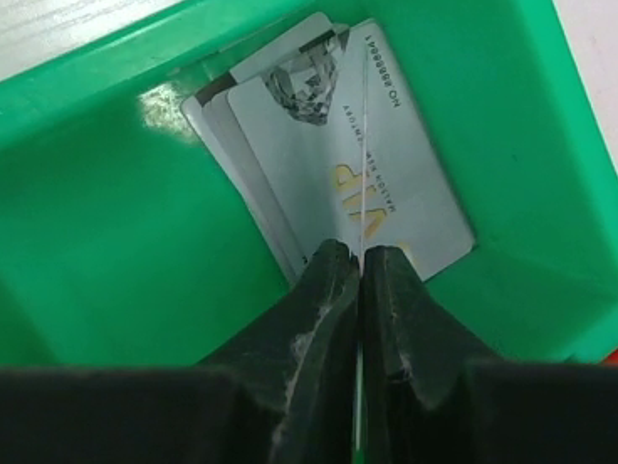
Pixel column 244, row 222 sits 20 centimeters from the camera.
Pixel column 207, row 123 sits 19 centimeters from the camera.
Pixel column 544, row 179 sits 16 centimeters from the camera.
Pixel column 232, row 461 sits 4 centimeters from the camera.
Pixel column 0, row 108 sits 11 centimeters from the camera.
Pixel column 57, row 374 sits 4 centimeters from the camera.
